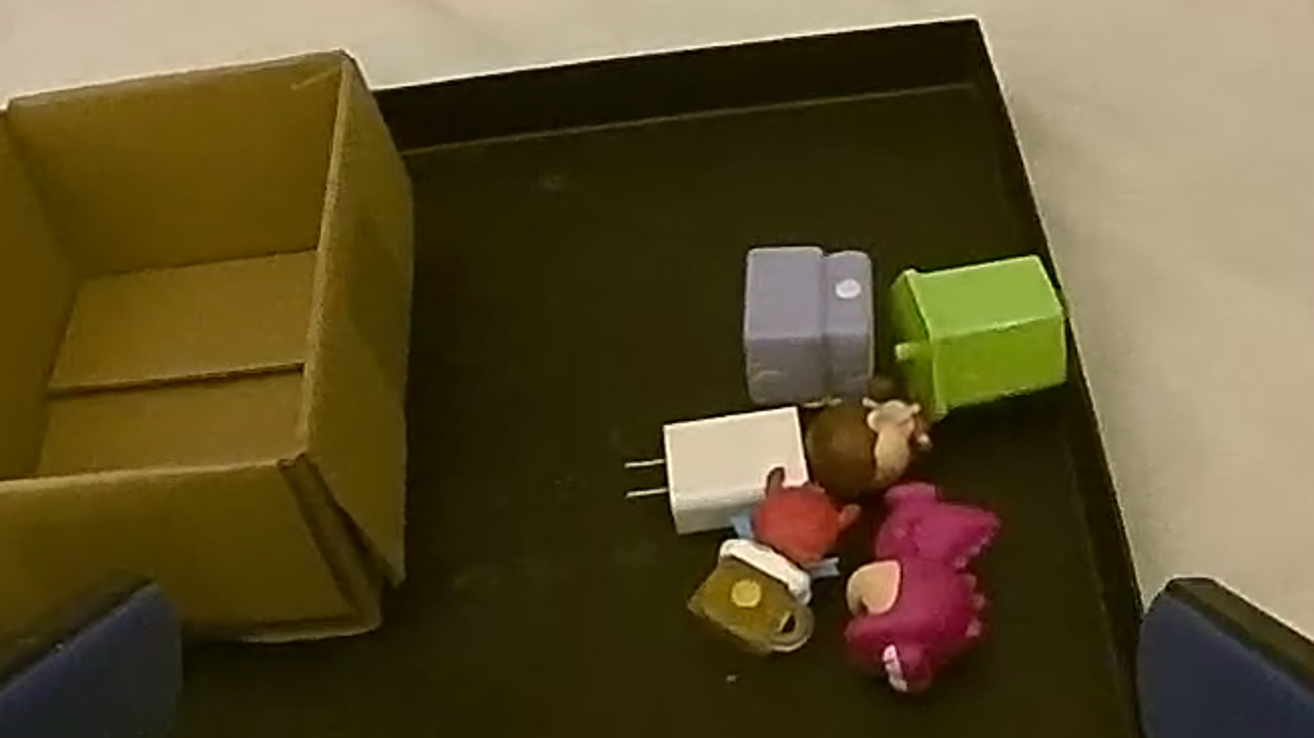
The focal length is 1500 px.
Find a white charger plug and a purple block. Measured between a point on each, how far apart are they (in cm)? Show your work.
White charger plug: at (735, 474), depth ≈ 48.3 cm
Purple block: at (809, 323), depth ≈ 49.6 cm
Offset in the image plane ≈ 5.5 cm
Depth offset = 49.6 - 48.3 = 1.3 cm
Total distance = sqrt(offset in the image plane^2 + depth offset^2) = sqrt(5.5^2 + 1.3^2) = 5.7 cm
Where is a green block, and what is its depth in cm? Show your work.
Position in the image: (986, 333)
Edges: (893, 347), (1066, 327)
Span in the image = sqrt((1066 - 893)^2 + (347 - 327)^2) = 174 px
Real span ≈ 5.8 cm
Distance from the camera = focal length * real span / span in the image = 1500 * 5.8 / 174 = 50.0 cm
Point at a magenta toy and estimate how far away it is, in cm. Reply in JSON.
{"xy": [919, 580], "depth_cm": 43.3}
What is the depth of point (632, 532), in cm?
49.1
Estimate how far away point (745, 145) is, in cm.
62.6
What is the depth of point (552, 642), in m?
0.465
